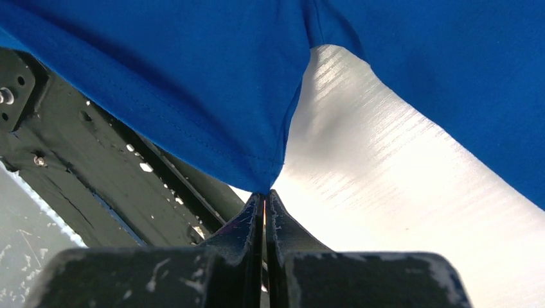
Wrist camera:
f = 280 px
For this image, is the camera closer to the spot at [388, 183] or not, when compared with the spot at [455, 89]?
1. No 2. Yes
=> 1. No
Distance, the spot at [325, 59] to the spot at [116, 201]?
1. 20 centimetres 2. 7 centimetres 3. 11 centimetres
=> 1. 20 centimetres
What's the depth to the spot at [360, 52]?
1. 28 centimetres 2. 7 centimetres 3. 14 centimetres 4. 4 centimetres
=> 3. 14 centimetres
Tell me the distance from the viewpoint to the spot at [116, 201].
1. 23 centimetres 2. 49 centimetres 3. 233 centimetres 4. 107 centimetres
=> 1. 23 centimetres
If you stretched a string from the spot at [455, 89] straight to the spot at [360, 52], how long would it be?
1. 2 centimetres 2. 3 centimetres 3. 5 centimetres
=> 3. 5 centimetres
